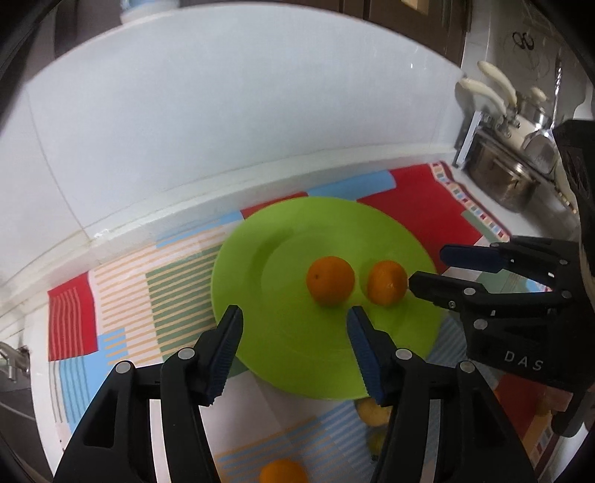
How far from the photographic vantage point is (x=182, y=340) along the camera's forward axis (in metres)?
0.172

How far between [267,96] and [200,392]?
0.794ft

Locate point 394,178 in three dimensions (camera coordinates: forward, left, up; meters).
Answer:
(0.331, -0.160, 0.118)

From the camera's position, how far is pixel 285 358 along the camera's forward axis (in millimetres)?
157

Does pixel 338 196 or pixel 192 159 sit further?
pixel 338 196

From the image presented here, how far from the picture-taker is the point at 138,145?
0.525 feet

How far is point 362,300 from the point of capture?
20.1cm

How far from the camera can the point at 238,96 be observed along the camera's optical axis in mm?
177

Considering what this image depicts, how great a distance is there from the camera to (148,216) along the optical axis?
21.1 centimetres

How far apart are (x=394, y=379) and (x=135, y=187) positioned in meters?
0.258

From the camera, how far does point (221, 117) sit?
186mm

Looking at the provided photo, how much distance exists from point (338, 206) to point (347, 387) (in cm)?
19.7

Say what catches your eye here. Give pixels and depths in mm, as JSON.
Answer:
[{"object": "green plate", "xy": [260, 268], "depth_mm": 217}]

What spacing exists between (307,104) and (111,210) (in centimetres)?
24.6

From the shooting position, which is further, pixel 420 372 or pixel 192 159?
pixel 192 159

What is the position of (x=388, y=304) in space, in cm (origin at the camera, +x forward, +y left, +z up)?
(18.1, -8.0, -4.5)

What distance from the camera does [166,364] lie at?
0.220 ft

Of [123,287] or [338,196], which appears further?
[338,196]
